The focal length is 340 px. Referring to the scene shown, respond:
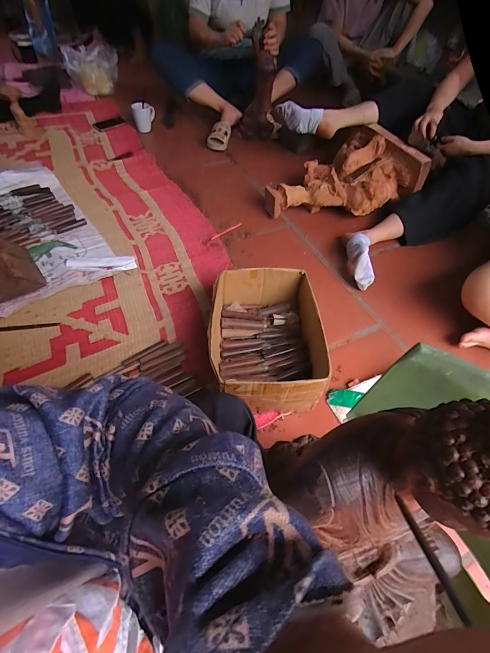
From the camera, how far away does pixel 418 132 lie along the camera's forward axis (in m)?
1.102

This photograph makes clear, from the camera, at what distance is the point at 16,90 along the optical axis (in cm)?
144.6

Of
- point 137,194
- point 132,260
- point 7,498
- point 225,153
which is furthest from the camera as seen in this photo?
point 225,153

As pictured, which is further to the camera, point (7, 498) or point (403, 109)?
point (403, 109)

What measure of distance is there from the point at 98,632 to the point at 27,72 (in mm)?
2044

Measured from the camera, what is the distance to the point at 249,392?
2.246 ft

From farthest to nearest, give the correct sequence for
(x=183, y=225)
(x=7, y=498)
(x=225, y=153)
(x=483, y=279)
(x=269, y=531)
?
(x=225, y=153) → (x=183, y=225) → (x=483, y=279) → (x=7, y=498) → (x=269, y=531)

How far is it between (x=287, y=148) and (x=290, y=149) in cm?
1.5

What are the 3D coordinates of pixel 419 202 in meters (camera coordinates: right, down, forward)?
(0.581, -0.413, 1.118)

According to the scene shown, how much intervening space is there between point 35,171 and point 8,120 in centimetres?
39.0

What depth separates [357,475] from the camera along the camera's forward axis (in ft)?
0.590

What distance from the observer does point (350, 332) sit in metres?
0.933

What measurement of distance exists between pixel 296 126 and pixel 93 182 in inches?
30.45

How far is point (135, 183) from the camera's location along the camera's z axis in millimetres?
1301

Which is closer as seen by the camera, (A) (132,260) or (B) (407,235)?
(A) (132,260)

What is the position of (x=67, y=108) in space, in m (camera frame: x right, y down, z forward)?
(-0.776, -0.956, 1.469)

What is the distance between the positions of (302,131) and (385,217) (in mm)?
435

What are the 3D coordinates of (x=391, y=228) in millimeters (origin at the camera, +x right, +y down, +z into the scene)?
(480, -321, 1102)

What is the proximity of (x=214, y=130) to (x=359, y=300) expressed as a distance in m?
1.000

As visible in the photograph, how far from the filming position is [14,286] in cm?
89.9

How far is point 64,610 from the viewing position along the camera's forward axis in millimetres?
180

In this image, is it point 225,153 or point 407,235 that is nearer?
point 407,235

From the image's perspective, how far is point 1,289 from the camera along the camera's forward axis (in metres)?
0.901
